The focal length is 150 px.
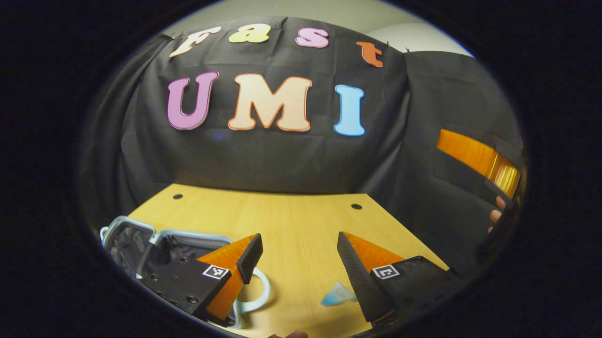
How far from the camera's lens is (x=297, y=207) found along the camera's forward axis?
58.3 centimetres

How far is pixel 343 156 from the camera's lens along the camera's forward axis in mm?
684

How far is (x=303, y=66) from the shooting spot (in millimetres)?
528

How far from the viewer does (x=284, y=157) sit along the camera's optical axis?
647 mm

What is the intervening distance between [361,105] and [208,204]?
33.69 inches

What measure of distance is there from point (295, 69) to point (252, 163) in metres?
0.52

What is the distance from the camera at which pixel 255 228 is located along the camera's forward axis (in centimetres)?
42.5

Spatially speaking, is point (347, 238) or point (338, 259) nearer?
point (347, 238)

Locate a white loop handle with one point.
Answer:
(261, 291)

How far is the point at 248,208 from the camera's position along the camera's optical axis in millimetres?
535

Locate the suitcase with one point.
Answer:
(188, 234)

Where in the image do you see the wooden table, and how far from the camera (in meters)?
(291, 216), 0.517 meters

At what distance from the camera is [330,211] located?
56.1 centimetres

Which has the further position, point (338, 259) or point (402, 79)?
point (402, 79)

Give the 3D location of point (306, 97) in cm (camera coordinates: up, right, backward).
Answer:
(36.4, 2.8, -57.6)

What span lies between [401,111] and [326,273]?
92.5 centimetres

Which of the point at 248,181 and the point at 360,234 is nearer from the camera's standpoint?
the point at 360,234

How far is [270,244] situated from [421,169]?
79.2 centimetres

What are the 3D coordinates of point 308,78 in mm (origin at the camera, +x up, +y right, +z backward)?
(475, 38, -550)

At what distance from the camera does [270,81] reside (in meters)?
0.53
